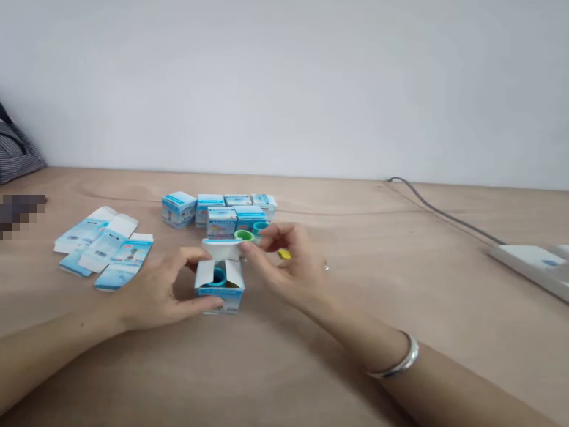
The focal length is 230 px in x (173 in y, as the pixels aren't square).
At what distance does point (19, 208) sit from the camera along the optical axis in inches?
13.16

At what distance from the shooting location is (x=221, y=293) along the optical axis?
25.5 cm

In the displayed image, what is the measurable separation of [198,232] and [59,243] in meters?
0.220

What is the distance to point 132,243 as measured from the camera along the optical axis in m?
0.335

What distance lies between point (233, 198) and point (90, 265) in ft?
0.851

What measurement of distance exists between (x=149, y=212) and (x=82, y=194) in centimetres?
18.2

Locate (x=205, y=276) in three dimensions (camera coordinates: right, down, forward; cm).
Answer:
(-8.2, 9.0, 25.1)

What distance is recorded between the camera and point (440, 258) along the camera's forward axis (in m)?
0.501

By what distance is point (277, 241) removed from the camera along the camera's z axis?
0.292 meters

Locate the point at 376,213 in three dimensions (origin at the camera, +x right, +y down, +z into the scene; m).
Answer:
(0.184, -0.004, 0.602)

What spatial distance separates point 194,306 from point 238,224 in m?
0.166

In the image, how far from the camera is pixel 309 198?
2.004 feet

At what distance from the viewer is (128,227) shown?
0.358m

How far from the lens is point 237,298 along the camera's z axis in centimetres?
26.8

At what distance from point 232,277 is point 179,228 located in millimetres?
194

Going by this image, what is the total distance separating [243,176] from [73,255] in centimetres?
52.4

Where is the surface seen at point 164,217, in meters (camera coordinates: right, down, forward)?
(-0.208, 0.015, 0.387)

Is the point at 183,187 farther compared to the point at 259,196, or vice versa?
the point at 183,187

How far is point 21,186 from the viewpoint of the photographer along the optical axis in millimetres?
365
